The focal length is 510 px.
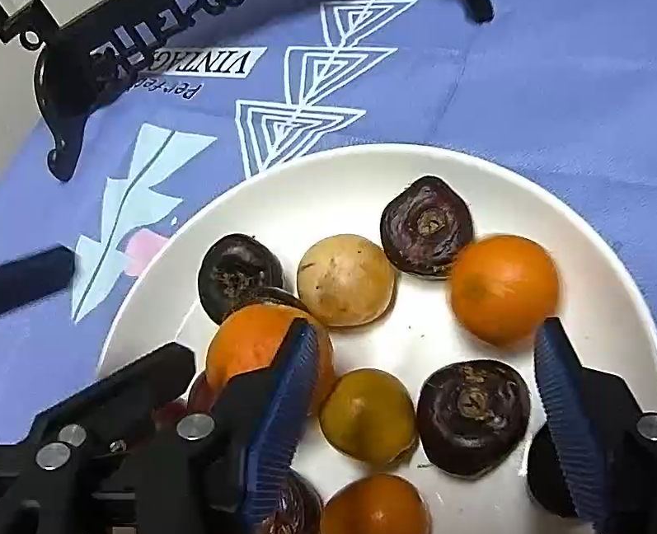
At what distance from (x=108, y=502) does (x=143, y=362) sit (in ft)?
0.182

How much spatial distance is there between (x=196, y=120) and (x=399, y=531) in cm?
31.0

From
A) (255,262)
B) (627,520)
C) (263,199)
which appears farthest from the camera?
(263,199)

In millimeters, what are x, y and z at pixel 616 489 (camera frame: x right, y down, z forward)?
(43, 37, 65)

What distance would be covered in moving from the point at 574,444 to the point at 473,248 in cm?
11.2

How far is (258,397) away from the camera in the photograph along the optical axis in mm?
96

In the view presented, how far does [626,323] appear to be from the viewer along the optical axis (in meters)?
0.162

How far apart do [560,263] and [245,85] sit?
27.3 centimetres

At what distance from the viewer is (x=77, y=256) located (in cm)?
35.0

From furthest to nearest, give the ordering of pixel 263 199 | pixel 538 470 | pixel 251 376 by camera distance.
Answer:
1. pixel 263 199
2. pixel 538 470
3. pixel 251 376

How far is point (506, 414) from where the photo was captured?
0.557 ft

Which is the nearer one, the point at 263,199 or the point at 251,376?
the point at 251,376

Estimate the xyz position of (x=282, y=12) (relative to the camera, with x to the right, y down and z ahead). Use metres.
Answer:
(-0.046, -0.212, 0.392)

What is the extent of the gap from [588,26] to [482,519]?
292 mm

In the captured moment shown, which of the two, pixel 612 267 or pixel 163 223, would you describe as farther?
pixel 163 223

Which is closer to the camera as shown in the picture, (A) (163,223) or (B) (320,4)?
(A) (163,223)

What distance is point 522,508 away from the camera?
169 mm

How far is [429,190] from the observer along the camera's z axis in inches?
8.52

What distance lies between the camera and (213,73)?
39.1cm

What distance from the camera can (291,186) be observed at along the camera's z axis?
0.830 ft

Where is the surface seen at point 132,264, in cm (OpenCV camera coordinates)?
(-12.9, 0.2, 31.7)

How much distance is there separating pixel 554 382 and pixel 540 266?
0.082m

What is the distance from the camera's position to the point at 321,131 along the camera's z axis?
304 millimetres
